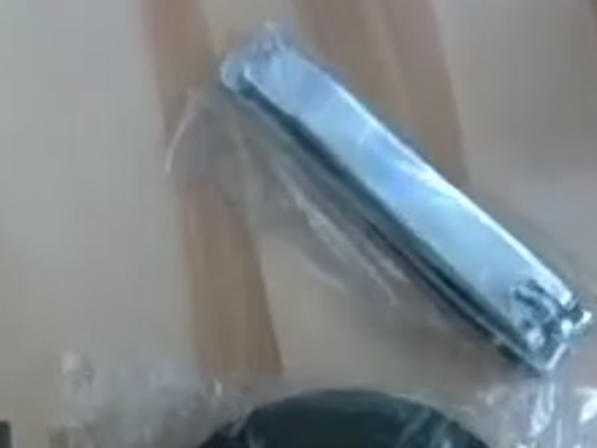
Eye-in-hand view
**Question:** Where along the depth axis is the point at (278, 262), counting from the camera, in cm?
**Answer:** I'd estimate 15.9cm.

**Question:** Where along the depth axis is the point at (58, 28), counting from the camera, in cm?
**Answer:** I'd estimate 15.0cm.

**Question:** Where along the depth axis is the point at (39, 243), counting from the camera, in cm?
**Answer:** I'd estimate 14.5cm.

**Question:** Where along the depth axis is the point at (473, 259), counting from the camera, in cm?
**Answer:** I'd estimate 16.7cm.

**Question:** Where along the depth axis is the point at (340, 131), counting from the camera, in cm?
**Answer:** I'd estimate 16.2cm.

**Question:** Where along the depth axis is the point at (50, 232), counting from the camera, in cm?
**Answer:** I'd estimate 14.6cm.

